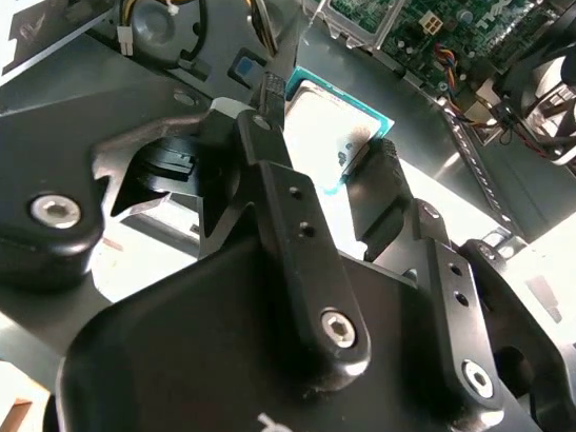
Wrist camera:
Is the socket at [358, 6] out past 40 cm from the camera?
nope
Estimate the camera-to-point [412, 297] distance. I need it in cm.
9.6
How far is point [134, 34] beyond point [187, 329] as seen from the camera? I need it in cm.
24.1
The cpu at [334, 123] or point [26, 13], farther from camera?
point [26, 13]
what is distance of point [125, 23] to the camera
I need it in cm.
29.4
